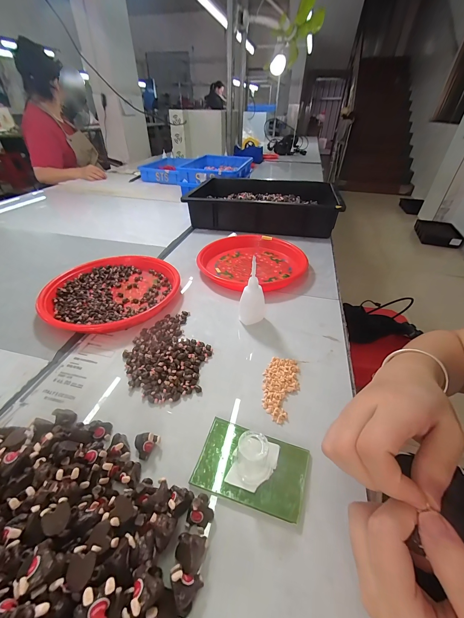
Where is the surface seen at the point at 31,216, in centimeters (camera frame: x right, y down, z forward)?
(-66.1, -30.6, 82.8)

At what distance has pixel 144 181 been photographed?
1.195 meters

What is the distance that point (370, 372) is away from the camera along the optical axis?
0.725 metres

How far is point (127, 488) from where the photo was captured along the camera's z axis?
0.746 ft

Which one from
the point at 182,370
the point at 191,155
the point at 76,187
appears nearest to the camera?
the point at 182,370

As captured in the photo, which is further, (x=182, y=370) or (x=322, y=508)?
(x=182, y=370)

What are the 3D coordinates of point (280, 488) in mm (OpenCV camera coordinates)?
(45, 167, 232)

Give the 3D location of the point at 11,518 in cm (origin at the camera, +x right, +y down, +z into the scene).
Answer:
(-16.7, 16.0, 19.1)

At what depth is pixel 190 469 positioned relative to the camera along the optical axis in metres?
0.249

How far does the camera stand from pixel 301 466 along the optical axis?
0.248m

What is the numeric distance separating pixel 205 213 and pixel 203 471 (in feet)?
2.137

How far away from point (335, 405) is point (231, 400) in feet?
0.416

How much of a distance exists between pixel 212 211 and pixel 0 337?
1.816 feet

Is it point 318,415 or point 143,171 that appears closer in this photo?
point 318,415

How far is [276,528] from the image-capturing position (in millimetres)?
213

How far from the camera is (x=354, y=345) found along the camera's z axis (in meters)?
0.775

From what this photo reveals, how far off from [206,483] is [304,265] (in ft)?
1.383

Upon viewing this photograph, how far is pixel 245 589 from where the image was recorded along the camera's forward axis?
18.9cm

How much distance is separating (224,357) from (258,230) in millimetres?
519

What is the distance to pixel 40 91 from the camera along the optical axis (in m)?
1.175

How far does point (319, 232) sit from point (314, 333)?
1.396ft

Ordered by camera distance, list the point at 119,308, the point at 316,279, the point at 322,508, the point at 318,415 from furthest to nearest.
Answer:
the point at 316,279 > the point at 119,308 > the point at 318,415 > the point at 322,508

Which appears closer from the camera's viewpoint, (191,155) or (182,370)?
(182,370)
